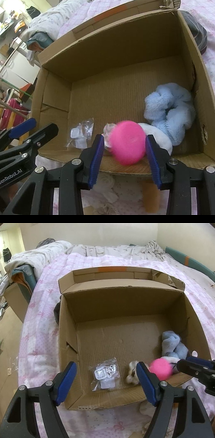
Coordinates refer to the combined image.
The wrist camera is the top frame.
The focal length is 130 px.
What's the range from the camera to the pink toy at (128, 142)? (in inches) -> around 4 in
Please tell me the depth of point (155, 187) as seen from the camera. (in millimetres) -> around 130 mm
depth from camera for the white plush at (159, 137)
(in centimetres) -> around 14 cm
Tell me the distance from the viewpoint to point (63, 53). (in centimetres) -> around 21 cm
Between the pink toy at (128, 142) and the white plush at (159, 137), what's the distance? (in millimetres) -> around 55 mm
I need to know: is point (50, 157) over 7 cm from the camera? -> yes
